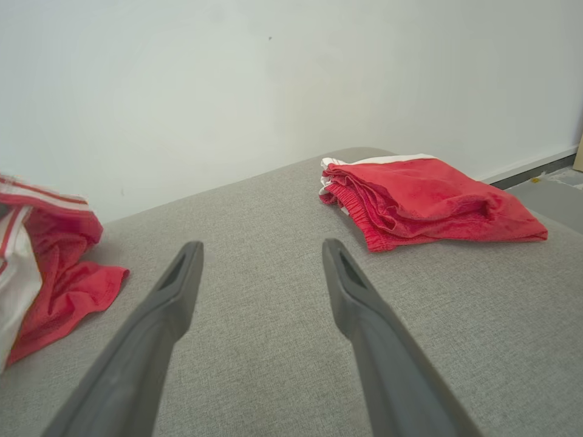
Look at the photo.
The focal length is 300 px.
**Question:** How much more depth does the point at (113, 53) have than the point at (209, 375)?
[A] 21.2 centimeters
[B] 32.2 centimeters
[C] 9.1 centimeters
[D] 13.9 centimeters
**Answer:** [B]

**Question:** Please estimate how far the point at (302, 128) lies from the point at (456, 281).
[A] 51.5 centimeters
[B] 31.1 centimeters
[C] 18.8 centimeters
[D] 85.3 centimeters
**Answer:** [A]

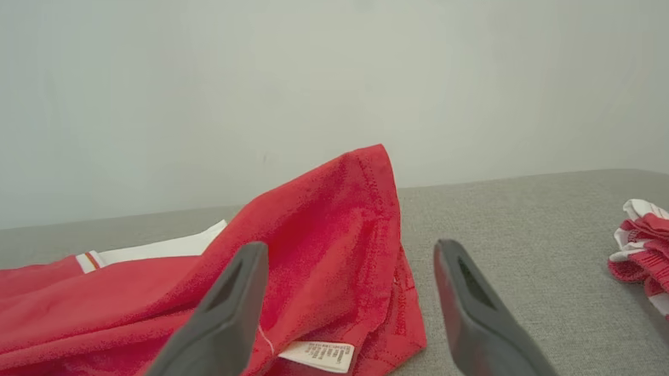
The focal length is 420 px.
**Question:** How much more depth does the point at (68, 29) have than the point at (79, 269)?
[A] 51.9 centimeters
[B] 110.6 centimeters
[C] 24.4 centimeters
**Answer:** [C]

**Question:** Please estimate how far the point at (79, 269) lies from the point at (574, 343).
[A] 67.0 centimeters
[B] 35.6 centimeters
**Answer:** [B]

